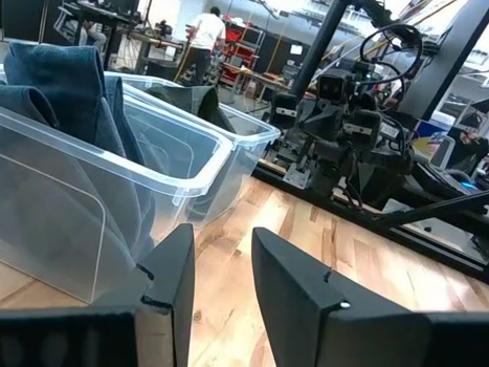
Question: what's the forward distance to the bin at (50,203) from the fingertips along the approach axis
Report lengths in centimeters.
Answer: 17.2 cm

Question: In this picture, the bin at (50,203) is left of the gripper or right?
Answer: Left

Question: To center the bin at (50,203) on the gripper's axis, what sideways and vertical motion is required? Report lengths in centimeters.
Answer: Left 13.8 cm, down 6.3 cm

